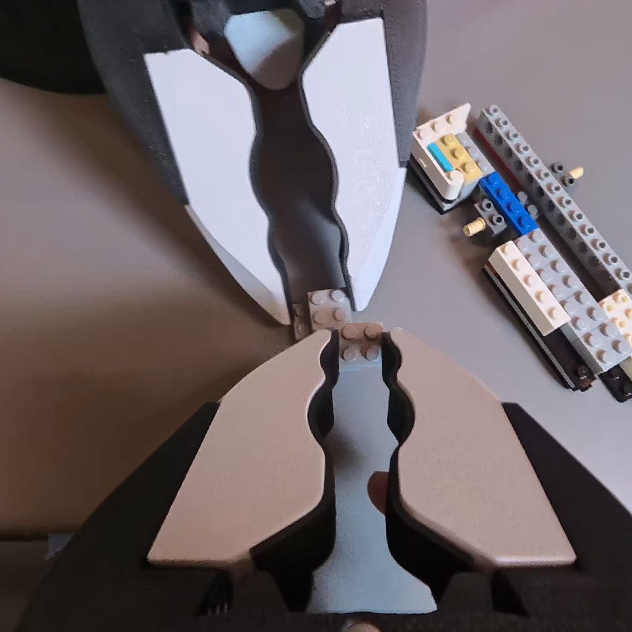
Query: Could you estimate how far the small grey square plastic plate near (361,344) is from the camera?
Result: Close to 14.6 centimeters.
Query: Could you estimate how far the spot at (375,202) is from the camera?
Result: Close to 14.5 centimeters.
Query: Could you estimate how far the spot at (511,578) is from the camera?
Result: Close to 5.4 centimeters.
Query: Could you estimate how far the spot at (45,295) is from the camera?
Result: Close to 19.5 centimeters.
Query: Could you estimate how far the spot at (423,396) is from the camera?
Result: Close to 9.3 centimeters.
